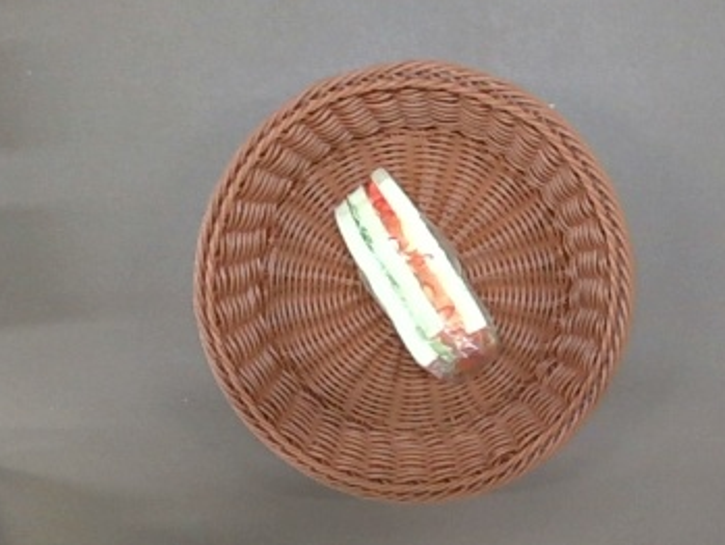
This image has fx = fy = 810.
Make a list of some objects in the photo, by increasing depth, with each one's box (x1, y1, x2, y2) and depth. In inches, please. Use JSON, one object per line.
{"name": "packaged bread", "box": [334, 168, 499, 379], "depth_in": 19.4}
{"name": "brown wicker basket", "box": [195, 62, 634, 501], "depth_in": 23.3}

